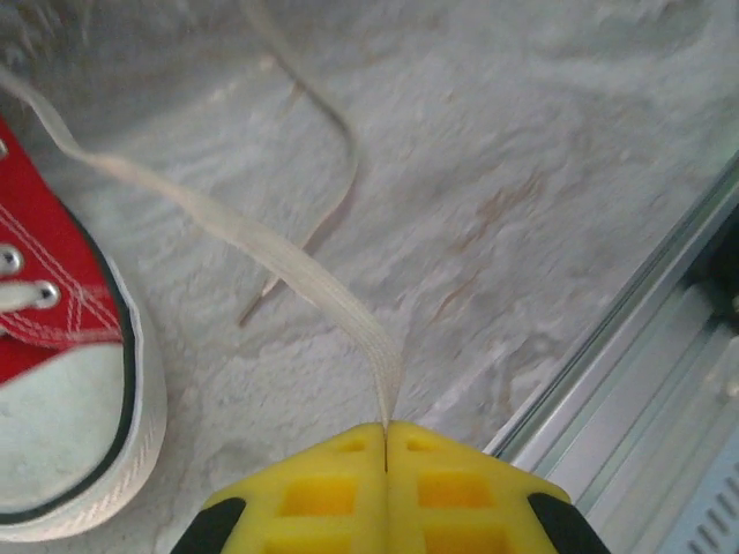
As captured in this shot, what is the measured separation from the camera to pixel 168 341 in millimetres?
193

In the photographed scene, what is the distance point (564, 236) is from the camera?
0.26 m

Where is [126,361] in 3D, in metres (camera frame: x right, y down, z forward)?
(-0.085, 0.029, 0.153)

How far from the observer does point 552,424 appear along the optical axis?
23.0 centimetres

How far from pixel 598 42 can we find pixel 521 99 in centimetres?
8.3

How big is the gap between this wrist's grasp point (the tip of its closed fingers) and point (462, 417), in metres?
0.14

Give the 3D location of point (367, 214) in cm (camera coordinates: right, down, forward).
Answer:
(-0.4, -3.2, 22.9)

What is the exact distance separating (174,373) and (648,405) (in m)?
0.25

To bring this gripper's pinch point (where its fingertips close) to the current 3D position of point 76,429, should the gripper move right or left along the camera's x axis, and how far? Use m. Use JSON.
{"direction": "left", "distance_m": 0.094}

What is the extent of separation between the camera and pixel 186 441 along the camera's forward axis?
0.614 ft

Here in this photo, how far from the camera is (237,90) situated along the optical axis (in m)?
0.23

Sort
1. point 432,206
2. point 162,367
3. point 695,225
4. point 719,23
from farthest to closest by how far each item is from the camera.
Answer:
point 719,23, point 695,225, point 432,206, point 162,367

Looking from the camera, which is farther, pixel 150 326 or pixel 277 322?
pixel 277 322

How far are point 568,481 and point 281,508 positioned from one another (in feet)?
0.69

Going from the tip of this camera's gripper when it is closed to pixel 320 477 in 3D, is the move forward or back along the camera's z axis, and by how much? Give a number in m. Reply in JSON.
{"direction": "back", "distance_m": 0.022}

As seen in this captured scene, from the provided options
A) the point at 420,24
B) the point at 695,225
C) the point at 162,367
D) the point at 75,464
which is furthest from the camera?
the point at 695,225

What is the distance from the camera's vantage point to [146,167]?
0.20 meters

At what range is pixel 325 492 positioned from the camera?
7.2 centimetres

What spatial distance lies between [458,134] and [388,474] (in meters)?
0.22

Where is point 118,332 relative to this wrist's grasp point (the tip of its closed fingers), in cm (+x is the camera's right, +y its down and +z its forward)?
(-9.0, -1.6, 6.2)

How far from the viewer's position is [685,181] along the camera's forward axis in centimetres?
29.3

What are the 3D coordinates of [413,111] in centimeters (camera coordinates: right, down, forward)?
(2.1, -9.2, 24.9)

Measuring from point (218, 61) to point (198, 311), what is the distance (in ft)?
0.41

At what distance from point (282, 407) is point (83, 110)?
16.2 centimetres

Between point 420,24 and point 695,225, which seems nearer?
point 420,24

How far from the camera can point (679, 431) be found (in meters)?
0.25
